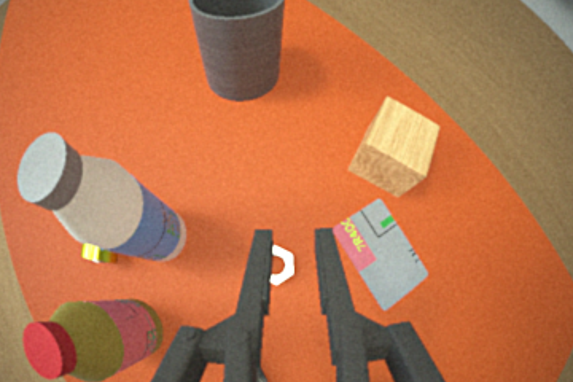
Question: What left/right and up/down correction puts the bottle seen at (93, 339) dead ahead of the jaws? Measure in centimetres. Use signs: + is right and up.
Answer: [-10.6, -4.5]

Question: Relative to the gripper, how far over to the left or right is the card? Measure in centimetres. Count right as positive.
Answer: +7.6

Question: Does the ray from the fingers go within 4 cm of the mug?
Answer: No.

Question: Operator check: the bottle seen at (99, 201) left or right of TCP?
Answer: left

